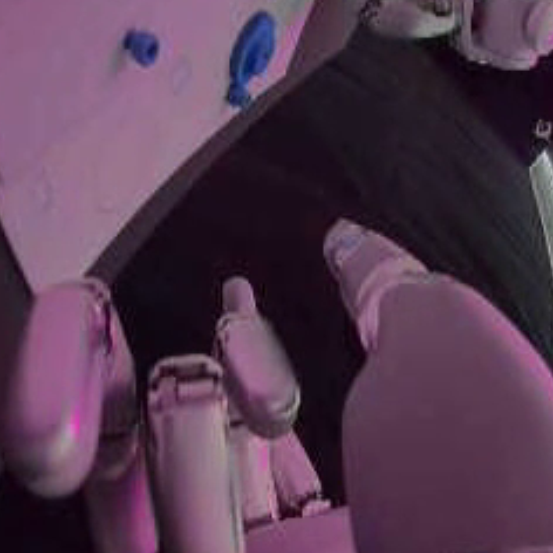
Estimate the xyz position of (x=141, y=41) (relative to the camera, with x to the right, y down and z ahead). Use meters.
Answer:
(-0.065, -0.088, 0.130)

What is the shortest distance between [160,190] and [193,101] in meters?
0.083

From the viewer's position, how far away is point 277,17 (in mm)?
298

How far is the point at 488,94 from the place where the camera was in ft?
7.324

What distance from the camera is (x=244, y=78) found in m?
0.290

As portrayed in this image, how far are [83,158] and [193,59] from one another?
0.329 feet

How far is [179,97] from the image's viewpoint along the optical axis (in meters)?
0.229

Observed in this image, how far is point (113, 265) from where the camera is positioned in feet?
0.920

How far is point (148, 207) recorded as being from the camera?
11.72 inches

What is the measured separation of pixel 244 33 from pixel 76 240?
0.187 meters

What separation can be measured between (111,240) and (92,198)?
0.052 m

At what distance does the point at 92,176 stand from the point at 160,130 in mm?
68

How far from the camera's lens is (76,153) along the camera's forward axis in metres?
0.156

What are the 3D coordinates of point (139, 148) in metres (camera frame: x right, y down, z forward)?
(-0.099, -0.074, 0.216)

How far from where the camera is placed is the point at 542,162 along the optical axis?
7.179ft

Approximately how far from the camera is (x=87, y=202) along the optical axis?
189 millimetres

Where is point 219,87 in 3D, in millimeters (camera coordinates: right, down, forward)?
(-56, -141, 281)

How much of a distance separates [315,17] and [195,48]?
281 mm
